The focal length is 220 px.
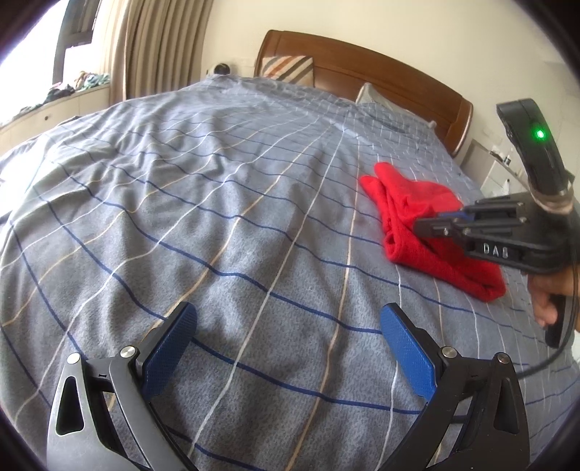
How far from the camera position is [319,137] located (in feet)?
1.560

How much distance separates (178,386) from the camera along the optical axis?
3.31 inches

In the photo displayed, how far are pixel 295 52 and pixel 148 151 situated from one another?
67.83 inches

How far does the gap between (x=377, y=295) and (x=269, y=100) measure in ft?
2.790

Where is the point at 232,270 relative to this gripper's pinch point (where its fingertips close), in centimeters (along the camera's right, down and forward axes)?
(-3.5, -1.5, 1.3)

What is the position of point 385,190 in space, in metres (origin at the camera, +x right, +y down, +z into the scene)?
(0.132, -0.066, 0.271)

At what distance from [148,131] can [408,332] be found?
16.67 inches

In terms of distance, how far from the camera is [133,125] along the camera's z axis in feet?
1.019

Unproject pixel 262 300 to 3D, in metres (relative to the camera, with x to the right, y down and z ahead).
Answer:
(-0.014, 0.037, 0.133)

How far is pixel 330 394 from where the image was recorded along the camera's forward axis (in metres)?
0.098

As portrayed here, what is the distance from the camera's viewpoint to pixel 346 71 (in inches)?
50.48

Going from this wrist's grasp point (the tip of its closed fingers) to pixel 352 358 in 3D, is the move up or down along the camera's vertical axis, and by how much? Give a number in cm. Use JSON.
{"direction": "down", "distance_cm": 3.6}

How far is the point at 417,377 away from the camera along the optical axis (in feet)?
0.208

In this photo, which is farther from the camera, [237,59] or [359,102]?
[237,59]

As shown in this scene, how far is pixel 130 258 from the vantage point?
0.128 m

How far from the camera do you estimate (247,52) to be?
1439 millimetres

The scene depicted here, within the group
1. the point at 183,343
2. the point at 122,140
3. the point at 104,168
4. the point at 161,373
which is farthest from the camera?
the point at 122,140

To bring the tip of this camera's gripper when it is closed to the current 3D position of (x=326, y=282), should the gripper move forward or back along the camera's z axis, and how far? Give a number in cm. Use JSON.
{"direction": "forward", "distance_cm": 2.6}

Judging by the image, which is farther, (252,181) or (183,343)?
(252,181)

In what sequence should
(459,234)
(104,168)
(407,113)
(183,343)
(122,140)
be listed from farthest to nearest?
(407,113), (122,140), (104,168), (459,234), (183,343)

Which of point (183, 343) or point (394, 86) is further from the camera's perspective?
point (394, 86)

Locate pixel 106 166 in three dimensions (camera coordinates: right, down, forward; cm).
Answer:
(-23.1, -9.4, 20.5)

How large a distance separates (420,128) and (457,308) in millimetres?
1468

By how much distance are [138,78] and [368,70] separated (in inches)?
68.81

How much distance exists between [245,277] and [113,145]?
32.5 centimetres

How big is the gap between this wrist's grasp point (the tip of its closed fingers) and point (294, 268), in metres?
0.033

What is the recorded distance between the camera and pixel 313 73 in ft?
4.452
